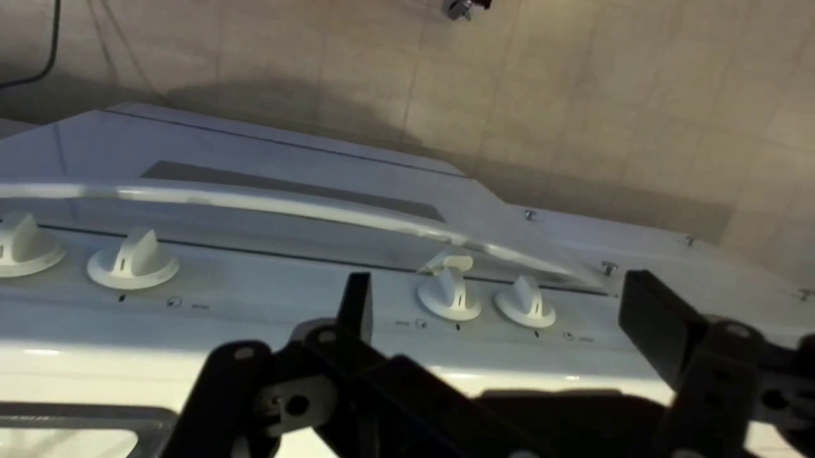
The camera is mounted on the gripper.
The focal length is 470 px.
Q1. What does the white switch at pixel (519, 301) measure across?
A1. It measures about 0.035 meters.

